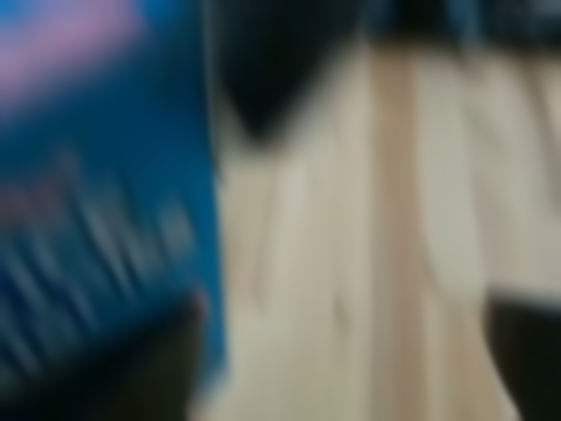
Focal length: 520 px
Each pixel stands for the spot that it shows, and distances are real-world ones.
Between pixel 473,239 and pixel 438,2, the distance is 26 cm.
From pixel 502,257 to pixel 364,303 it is 12 cm.
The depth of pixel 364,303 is 35 cm.
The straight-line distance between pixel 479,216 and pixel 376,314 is 13 cm.
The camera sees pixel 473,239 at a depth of 39 cm.
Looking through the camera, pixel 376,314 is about 35 cm away.
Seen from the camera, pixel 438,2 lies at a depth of 51 cm.
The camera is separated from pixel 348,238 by 39 cm.
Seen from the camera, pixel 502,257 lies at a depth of 38 cm.
